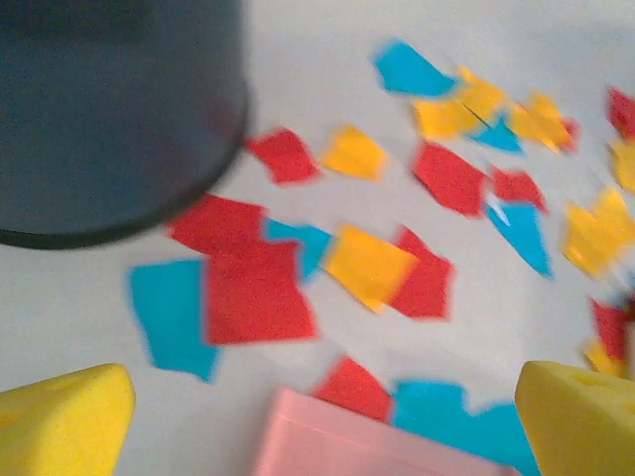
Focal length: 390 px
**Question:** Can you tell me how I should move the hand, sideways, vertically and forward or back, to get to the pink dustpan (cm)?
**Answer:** left 0.4 cm, down 12.0 cm and forward 7.5 cm

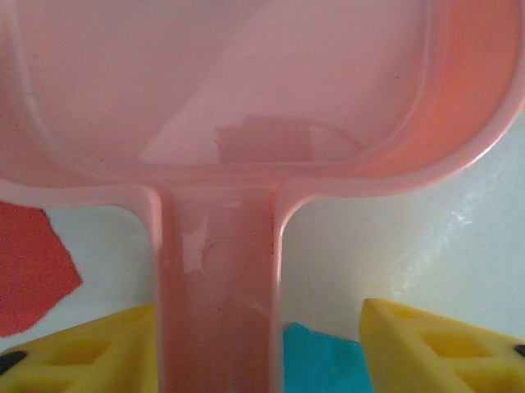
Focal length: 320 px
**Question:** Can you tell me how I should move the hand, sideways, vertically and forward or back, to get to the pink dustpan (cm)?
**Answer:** left 2.0 cm, up 5.2 cm and forward 2.8 cm

